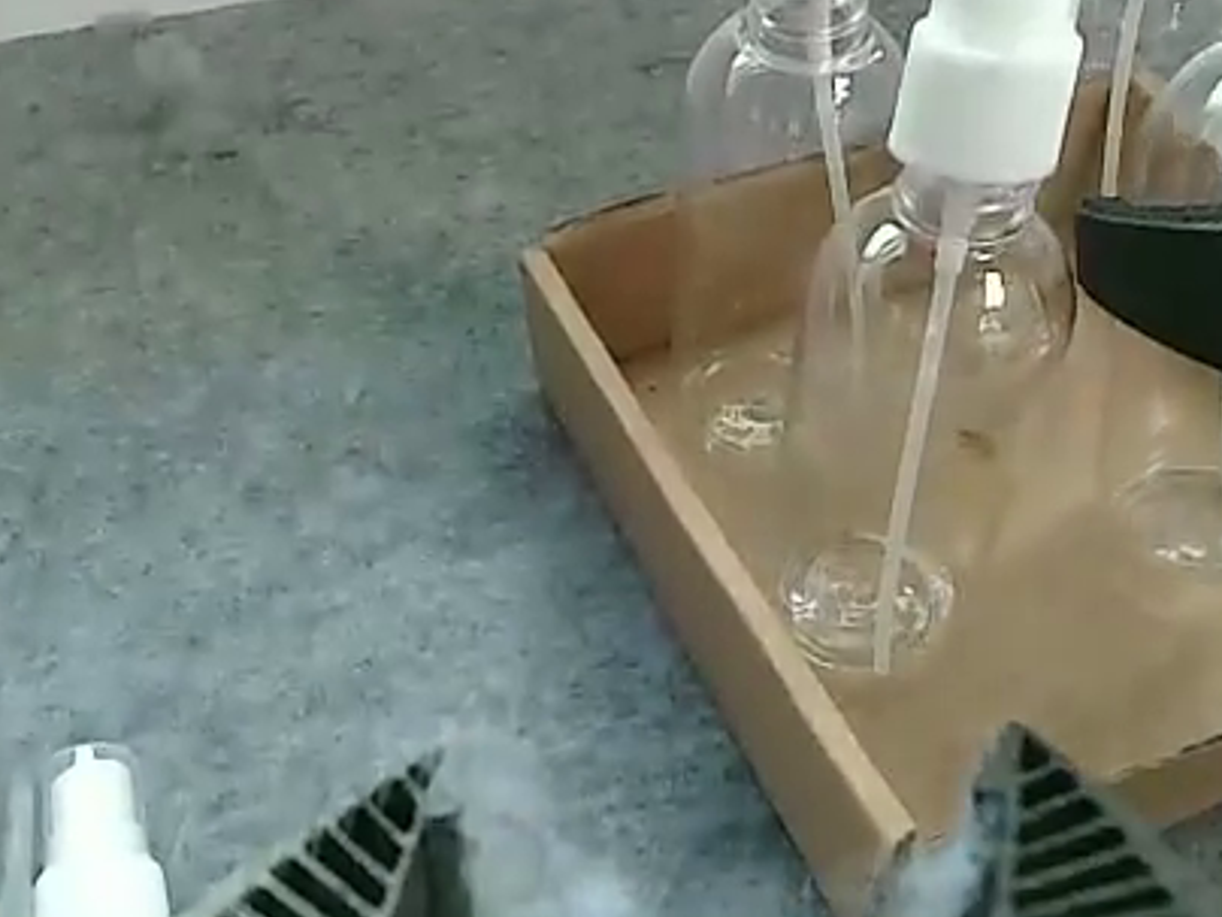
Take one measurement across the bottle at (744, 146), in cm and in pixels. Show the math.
Actual size ≈ 3.2 cm
Edge pixels: (684, 133), (849, 170)
Size in pixels = √((849 - 684)² + (170 - 133)²) = 169 px
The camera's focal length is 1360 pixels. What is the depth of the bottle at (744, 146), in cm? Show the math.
Distance from the camera = focal length × actual size / size in pixels = 1360 × 3.2 / 169 = 25.8 cm
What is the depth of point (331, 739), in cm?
26.4
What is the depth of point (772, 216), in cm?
26.1
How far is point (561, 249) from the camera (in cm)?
29.1
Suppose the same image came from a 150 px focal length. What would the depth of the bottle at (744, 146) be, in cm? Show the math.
Distance from the camera = focal length × actual size / size in pixels = 150 × 3.2 / 169 = 2.8 cm
